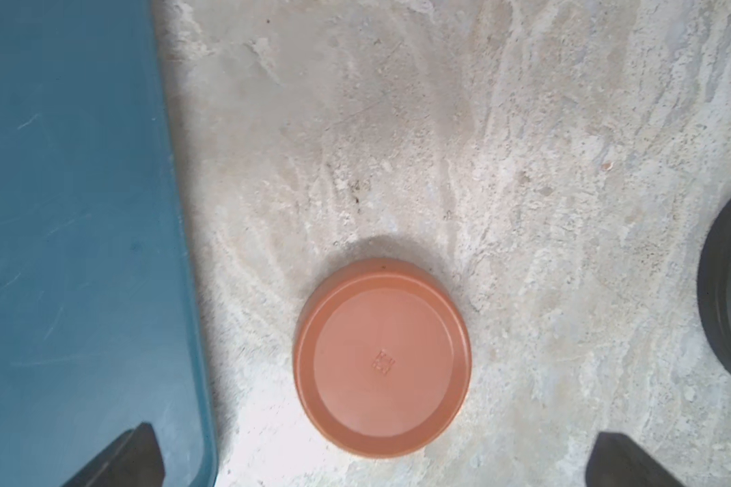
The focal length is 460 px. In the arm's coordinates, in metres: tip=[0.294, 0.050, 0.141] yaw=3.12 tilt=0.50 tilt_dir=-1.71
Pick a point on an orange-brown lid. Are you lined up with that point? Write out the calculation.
Orange-brown lid: pixel (382, 359)
Where the gripper would land: (359, 319)
Gap right in the picture ≈ 0.010 m
Gap up in the picture ≈ -0.017 m
Picture right, in the arm's axes = (cos(yaw), sin(yaw)) = (cos(3.12), sin(3.12)) = (-1.000, 0.022)
Picture up, in the arm's axes = (-sin(yaw), cos(yaw)) = (-0.022, -1.000)
Move = gap right × picture right + gap up × picture up = 0.010 × (-1.000, 0.022) + (-0.017) × (-0.022, -1.000) = (-0.010, 0.017) m
Target = tip + move = (0.294, 0.050) + (-0.010, 0.017) = (0.284, 0.067) m
Length of the move = √((-0.010)² + 0.017²) = 0.01972 m
Lined up (within 0.02 m)? 0.01972 < 0.02, so yes
